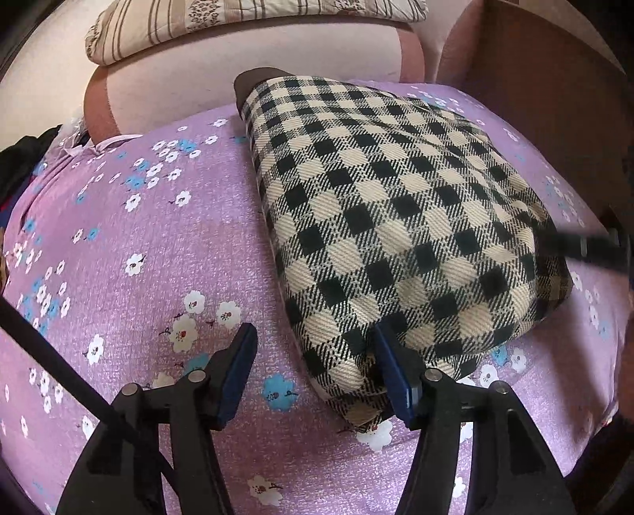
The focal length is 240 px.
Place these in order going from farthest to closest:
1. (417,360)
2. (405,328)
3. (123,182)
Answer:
(123,182), (405,328), (417,360)

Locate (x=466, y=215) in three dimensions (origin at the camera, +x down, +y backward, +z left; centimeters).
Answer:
(-2.6, -10.9, -7.9)

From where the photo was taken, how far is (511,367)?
12.4 centimetres

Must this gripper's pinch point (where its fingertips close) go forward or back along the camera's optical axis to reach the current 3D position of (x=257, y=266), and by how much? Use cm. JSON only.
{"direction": "forward", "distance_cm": 4.0}

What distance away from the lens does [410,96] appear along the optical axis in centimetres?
35.8

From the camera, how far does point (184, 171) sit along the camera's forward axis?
0.766 ft

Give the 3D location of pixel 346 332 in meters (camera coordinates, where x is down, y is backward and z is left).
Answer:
(0.031, -0.108, -0.014)

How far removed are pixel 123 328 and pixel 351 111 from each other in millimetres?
255

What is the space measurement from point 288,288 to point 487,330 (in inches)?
4.07

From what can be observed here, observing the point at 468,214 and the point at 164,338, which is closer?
the point at 468,214

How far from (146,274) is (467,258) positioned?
0.734ft

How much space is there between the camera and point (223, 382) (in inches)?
2.83

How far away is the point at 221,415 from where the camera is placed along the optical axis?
6.2 centimetres

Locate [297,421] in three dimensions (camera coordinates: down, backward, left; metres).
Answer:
(0.089, -0.118, 0.010)

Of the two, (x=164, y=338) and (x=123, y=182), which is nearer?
(x=164, y=338)

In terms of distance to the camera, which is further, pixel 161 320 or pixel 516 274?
pixel 161 320

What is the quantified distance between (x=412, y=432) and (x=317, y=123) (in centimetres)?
21.1

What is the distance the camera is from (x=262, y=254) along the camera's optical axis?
0.176 m

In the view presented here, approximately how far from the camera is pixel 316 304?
0.379 feet

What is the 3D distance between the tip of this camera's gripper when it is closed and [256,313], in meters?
0.044

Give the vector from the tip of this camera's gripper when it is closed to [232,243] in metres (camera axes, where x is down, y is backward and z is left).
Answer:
(-0.051, -0.051, 0.064)

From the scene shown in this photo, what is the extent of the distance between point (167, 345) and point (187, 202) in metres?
0.137

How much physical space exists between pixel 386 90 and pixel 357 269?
43.9 centimetres

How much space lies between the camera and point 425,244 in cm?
10.8

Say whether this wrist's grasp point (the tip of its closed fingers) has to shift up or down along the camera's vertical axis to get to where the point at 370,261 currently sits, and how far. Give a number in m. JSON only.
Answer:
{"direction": "up", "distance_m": 0.036}

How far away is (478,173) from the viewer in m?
0.130

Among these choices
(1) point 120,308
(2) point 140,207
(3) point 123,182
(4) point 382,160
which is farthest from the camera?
(3) point 123,182
